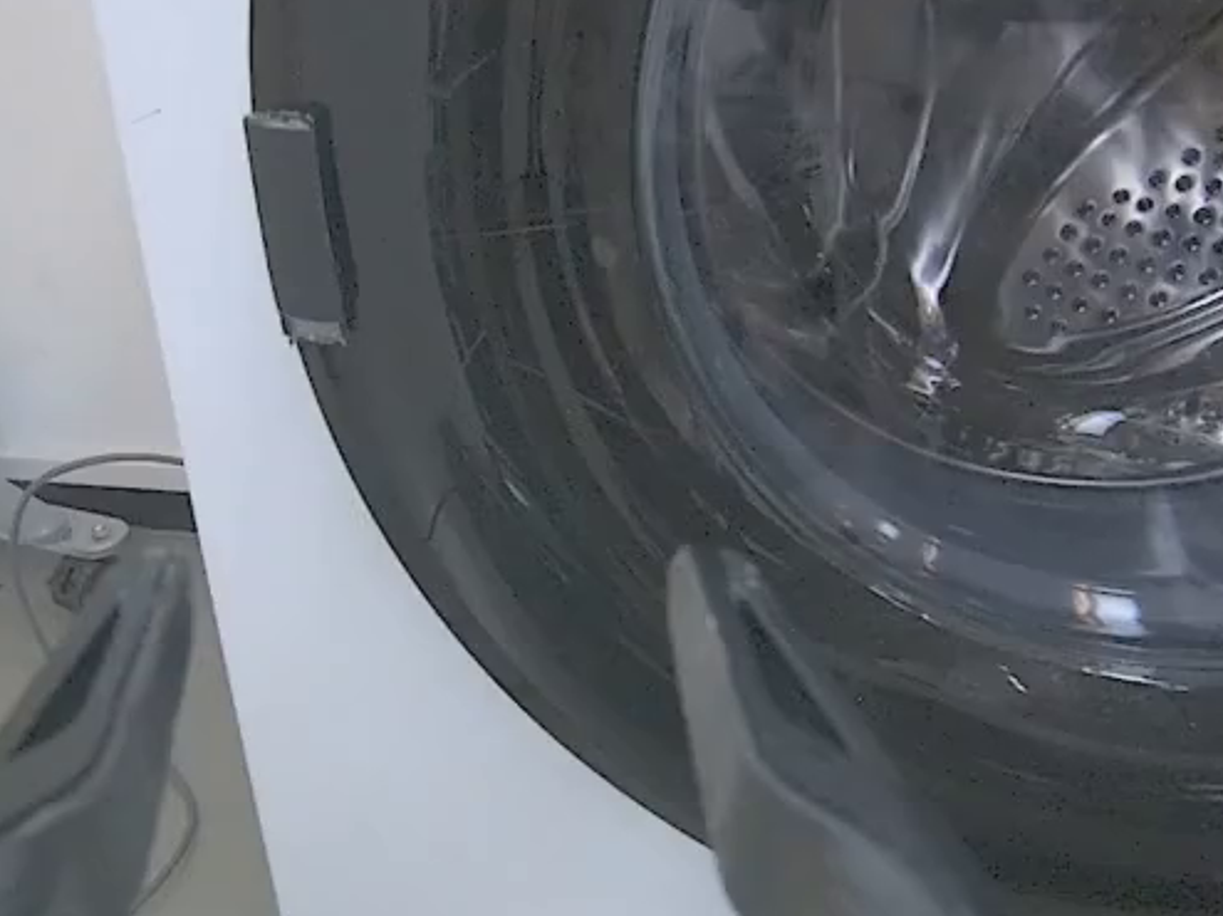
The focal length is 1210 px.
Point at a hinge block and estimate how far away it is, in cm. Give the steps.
Position in the image: (303, 226)
Opposite edges: (283, 110), (323, 347)
Apparent size = sqrt((323 - 283)^2 + (347 - 110)^2) = 240 px
Actual size ≈ 6.1 cm
Distance = focal length * actual size / apparent size = 1210 * 6.1 / 240 = 30.8 cm
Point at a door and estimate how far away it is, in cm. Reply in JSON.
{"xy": [493, 397], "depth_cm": 34.1}
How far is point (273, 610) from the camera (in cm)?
42.9
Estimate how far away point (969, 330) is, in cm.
36.2
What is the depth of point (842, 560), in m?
0.375
